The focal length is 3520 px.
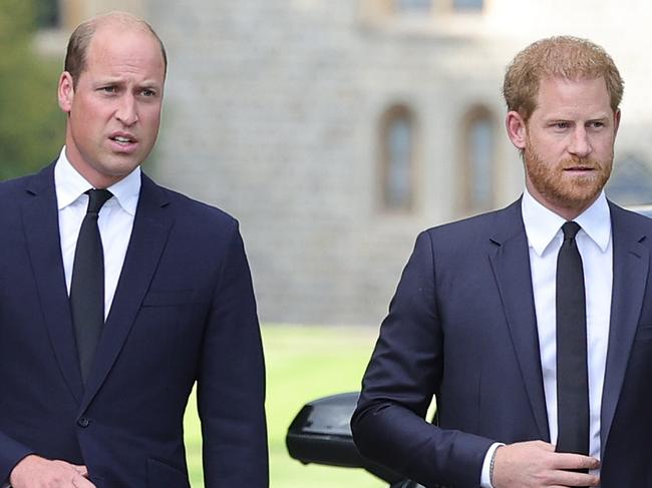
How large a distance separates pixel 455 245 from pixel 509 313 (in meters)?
0.33

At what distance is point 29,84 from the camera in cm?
4856

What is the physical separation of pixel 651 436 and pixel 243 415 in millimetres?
1003

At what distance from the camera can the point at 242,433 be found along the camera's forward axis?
779 cm

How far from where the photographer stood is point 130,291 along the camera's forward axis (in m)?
7.58

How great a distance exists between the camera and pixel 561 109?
7.27 m

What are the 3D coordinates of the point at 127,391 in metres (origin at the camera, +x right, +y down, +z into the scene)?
(-0.42, 0.32, 7.54)

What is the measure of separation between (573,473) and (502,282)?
67cm

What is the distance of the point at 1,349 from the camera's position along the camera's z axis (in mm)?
7461

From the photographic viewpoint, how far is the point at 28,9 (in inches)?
1949

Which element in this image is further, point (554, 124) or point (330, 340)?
point (330, 340)

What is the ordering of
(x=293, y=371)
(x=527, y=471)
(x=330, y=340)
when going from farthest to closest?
(x=330, y=340), (x=293, y=371), (x=527, y=471)

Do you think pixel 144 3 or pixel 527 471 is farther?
pixel 144 3

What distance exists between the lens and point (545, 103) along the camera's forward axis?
7.32 meters

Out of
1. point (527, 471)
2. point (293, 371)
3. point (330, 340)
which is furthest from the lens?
point (330, 340)

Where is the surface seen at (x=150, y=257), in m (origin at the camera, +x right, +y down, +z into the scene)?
(-0.38, 0.03, 7.70)

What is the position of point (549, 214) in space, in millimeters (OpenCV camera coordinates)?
(475, -62, 7500)

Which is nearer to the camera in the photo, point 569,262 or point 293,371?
point 569,262

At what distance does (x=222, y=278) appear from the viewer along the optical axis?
7.85m

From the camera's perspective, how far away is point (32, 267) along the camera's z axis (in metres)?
7.55

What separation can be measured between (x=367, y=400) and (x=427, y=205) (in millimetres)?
47603

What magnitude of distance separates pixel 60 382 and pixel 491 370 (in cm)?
90

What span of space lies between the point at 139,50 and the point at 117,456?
878 mm
